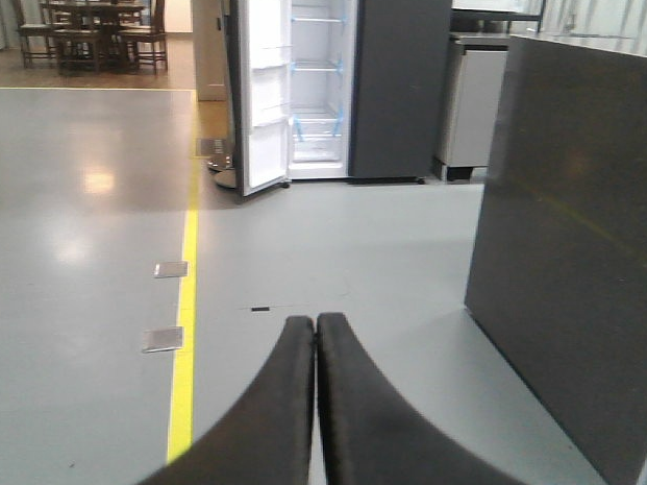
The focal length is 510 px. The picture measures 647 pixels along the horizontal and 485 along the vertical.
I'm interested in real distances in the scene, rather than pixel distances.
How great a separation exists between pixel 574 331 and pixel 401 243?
1.014 m

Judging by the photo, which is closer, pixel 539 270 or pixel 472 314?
pixel 539 270

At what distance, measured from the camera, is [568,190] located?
1.243 metres

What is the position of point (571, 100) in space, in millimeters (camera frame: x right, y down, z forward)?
(572, -328, 1195)

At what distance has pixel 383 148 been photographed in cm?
284.3

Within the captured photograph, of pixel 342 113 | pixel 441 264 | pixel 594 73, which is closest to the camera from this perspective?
pixel 594 73

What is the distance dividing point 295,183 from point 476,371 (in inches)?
65.24

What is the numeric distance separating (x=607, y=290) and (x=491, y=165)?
1.772 feet

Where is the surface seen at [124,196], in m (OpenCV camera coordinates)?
(-1.021, -0.236, 2.625)

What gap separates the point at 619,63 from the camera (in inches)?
41.23

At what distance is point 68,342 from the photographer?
5.102 feet

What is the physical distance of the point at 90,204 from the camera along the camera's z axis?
8.237ft

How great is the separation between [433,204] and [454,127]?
1.776ft

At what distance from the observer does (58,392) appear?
1369 mm

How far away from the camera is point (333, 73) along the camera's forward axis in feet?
9.758

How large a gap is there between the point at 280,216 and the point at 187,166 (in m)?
0.948

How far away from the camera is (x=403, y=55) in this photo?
8.652 feet

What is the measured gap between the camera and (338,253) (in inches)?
83.78

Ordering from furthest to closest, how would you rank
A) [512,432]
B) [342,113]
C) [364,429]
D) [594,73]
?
[342,113] → [512,432] → [594,73] → [364,429]

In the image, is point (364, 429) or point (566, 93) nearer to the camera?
point (364, 429)

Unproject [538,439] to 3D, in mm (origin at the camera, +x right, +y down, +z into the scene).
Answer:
(524, 481, 1301)

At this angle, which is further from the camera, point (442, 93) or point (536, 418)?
point (442, 93)

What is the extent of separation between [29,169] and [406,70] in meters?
2.196
